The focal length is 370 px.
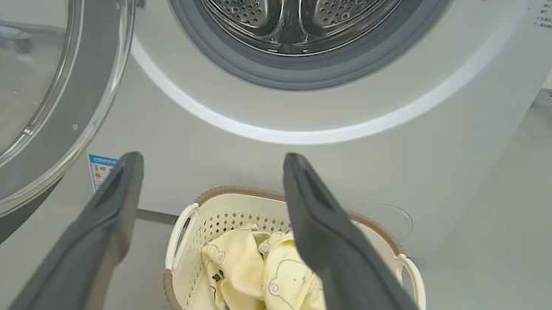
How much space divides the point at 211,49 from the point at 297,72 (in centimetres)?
11.3

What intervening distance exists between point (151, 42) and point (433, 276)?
1.909ft

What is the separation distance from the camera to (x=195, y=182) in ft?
1.902

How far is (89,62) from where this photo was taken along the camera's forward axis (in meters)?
0.293

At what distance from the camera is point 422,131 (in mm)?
497

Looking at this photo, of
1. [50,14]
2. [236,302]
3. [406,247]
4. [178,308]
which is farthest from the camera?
[406,247]

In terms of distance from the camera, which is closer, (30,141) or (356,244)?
(356,244)

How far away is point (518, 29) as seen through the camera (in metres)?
0.409

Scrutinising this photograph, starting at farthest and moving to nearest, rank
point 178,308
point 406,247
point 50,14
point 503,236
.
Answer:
1. point 503,236
2. point 406,247
3. point 178,308
4. point 50,14

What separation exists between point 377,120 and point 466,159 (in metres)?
0.124

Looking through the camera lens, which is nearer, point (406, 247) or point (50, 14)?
point (50, 14)

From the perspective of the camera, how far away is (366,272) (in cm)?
7.4

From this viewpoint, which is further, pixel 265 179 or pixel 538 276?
pixel 538 276

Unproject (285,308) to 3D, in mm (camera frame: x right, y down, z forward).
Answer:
(8, 176, 455)

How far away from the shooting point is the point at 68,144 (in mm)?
268

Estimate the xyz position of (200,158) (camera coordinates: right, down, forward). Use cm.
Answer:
(-11.3, 0.6, 54.5)

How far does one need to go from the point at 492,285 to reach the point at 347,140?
38.5cm

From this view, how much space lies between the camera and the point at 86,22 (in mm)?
288

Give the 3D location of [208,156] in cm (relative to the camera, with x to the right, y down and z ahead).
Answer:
(-10.0, 0.3, 54.2)

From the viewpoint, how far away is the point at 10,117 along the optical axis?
267mm

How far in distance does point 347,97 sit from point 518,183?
0.626m

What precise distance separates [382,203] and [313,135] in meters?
0.152

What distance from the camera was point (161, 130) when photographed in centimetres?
51.7
